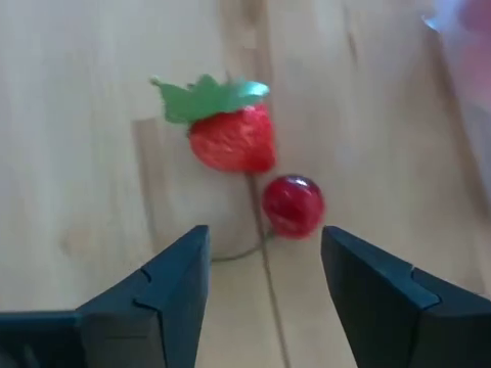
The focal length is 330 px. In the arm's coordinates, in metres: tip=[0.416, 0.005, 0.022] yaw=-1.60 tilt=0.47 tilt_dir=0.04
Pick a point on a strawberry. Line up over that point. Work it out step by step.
Strawberry: at (220, 108)
Spot straight below the gripper: (272, 235)
Error right in the image: about -0.018 m
Error up in the image: about 0.044 m
Image right, in the arm's axes = (cos(yaw), sin(yaw)) = (cos(-1.60), sin(-1.60)) = (-0.029, -1.000)
Image up, in the arm's axes = (-sin(yaw), cos(yaw)) = (1.000, -0.029)
Move = error right * image right + error up * image up = -0.018 * (-0.029, -1.000) + 0.044 * (1.000, -0.029) = (0.045, 0.017) m
New position = tip + move = (0.416, 0.005) + (0.045, 0.017) = (0.461, 0.022) m
Distance to move = sqrt(0.045^2 + 0.017^2) = 0.048 m
Lined up to begin with (within 0.02 m)? 0.048 >= 0.02, so no
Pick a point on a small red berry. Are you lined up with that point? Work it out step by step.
Small red berry: at (293, 199)
Spot straight below the gripper: (272, 235)
Error right in the image: about 0.008 m
Error up in the image: about 0.013 m
Image right, in the arm's axes = (cos(yaw), sin(yaw)) = (cos(-1.60), sin(-1.60)) = (-0.029, -1.000)
Image up, in the arm's axes = (-sin(yaw), cos(yaw)) = (1.000, -0.029)
Move = error right * image right + error up * image up = 0.008 * (-0.029, -1.000) + 0.013 * (1.000, -0.029) = (0.013, -0.008) m
New position = tip + move = (0.416, 0.005) + (0.013, -0.008) = (0.429, -0.003) m
Distance to move = sqrt(0.013^2 + (-0.008)^2) = 0.015 m
Lined up (within 0.02 m)? 0.015 < 0.02, so yes
